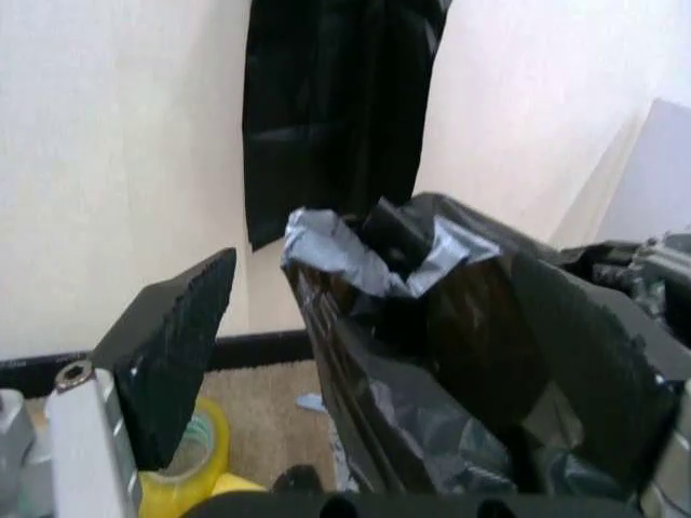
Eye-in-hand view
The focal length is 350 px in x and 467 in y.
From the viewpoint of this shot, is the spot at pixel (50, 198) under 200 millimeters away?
no
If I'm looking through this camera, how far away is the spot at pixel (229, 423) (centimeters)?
53.5 centimeters
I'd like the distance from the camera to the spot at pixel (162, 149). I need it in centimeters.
44.1 centimeters
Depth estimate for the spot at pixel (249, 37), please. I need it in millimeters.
373 millimeters
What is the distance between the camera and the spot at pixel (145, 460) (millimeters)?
81 millimeters
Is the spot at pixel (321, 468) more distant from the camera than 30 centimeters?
yes
